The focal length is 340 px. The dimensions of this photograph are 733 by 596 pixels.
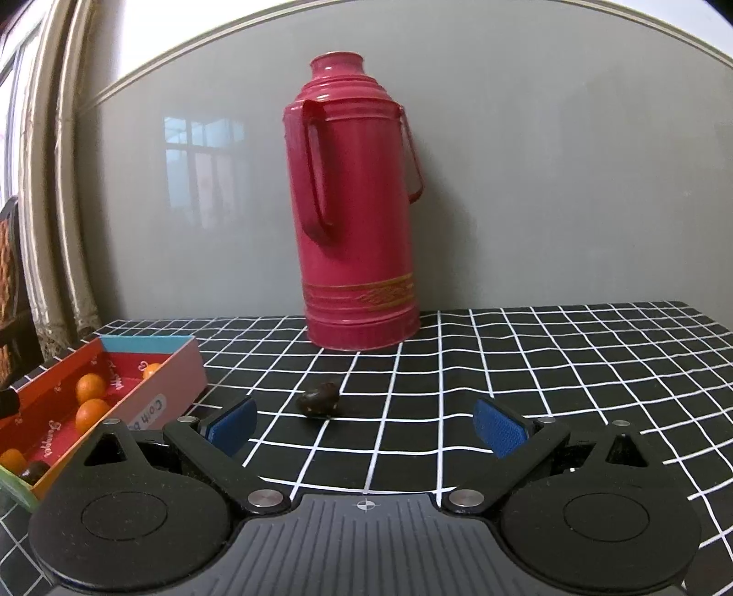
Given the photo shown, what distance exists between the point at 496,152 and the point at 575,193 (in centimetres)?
13.5

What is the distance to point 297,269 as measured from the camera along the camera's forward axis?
53.8cm

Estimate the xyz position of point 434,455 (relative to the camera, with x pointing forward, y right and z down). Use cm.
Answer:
(21.8, 4.8, 9.5)

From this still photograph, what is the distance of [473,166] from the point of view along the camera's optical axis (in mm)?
439

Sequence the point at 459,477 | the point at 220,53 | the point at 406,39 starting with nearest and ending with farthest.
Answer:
the point at 459,477 → the point at 406,39 → the point at 220,53

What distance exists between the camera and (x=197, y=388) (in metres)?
0.314

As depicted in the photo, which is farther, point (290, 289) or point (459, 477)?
point (290, 289)

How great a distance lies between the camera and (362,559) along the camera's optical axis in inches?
1.67

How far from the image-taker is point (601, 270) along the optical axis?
0.442 m

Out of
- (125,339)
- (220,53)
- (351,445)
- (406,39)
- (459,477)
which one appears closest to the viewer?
(459,477)

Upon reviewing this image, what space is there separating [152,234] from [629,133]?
0.876 m

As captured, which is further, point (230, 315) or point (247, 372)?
point (230, 315)

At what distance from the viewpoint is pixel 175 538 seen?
0.041 m

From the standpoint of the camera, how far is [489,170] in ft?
1.429

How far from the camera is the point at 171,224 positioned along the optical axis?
1.835 ft

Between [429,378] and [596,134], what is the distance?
1.476ft

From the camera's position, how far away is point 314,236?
34.6cm

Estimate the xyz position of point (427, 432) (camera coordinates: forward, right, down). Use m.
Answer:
(0.244, 0.048, 0.087)

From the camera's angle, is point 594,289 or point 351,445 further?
point 594,289

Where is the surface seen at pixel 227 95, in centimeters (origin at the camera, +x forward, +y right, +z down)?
(46.4, -23.2, -37.7)

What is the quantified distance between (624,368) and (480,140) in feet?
1.159

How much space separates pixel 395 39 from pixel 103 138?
65.1 cm

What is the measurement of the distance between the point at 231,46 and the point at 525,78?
19.36 inches
